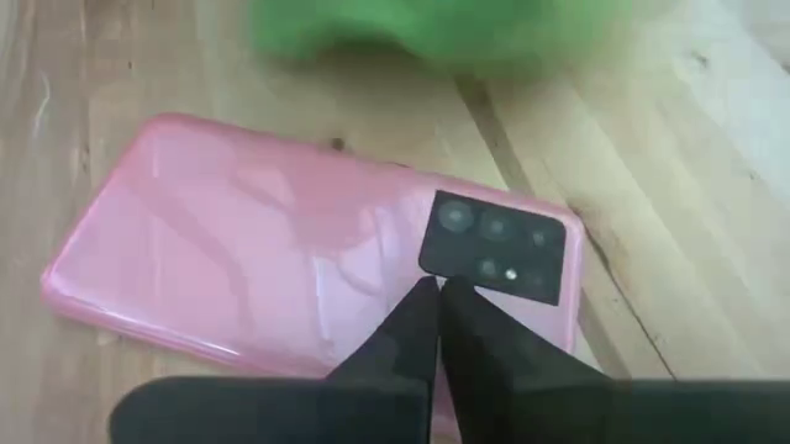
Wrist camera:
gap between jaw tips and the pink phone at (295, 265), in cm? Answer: Approximately 3.9 centimeters.
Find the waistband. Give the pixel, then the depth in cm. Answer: Not in the image.
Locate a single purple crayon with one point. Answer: No single purple crayon visible.
